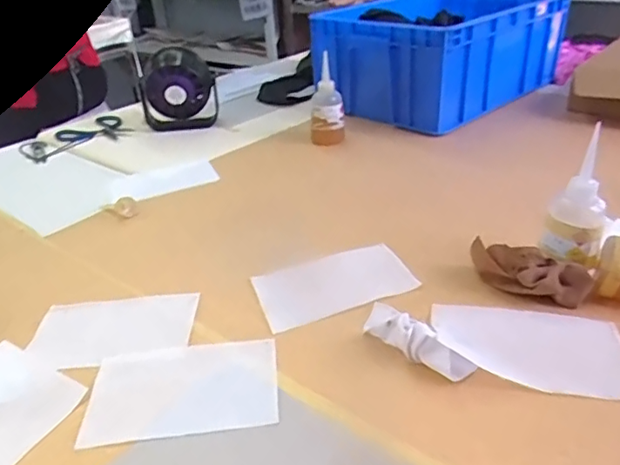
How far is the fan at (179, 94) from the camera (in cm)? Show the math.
Edges: (177, 46), (177, 131)
Real size ≈ 17.2 cm
Size in the image = 131 - 46 = 85 px
Focal length ≈ 540 px
Depth = focal length * real size / size in the image = 540 * 17.2 / 85 = 109.3 cm
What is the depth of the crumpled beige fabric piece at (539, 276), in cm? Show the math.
Edges: (470, 254), (593, 286)
Real size ≈ 14.1 cm
Size in the image = sqrt((593 - 470)^2 + (286 - 254)^2) = 127 px
Depth = focal length * real size / size in the image = 540 * 14.1 / 127 = 60.0 cm
